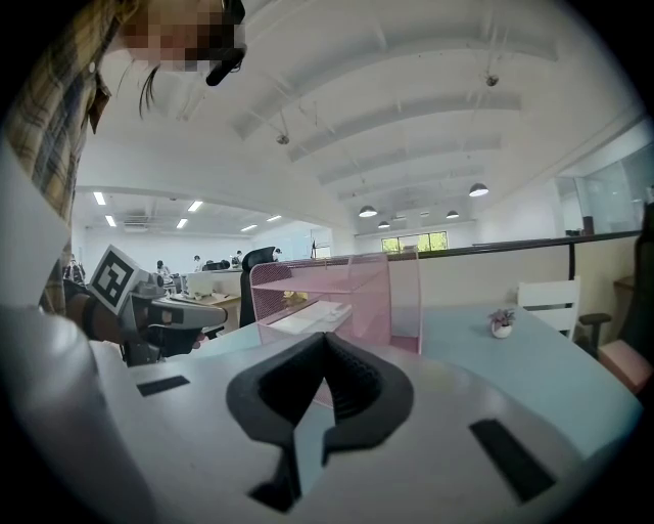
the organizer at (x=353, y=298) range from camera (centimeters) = 19.5
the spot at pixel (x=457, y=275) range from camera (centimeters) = 58.0
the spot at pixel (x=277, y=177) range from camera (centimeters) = 320.1
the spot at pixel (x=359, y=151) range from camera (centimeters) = 326.0
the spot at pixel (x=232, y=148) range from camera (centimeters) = 220.8
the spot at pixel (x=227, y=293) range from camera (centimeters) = 147.3
